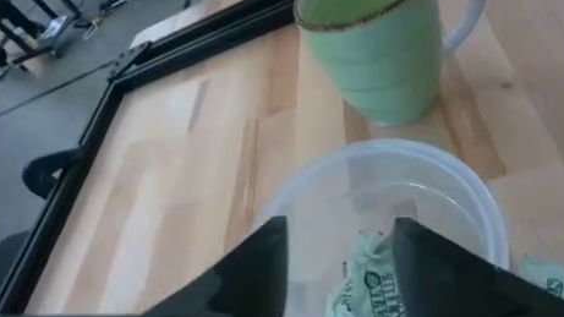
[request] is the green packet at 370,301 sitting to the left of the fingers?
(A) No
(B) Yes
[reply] A
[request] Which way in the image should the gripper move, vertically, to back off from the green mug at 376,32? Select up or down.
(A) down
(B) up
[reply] A
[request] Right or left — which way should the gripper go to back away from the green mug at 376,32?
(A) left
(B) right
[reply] A
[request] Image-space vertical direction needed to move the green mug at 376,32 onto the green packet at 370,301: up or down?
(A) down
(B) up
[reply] A
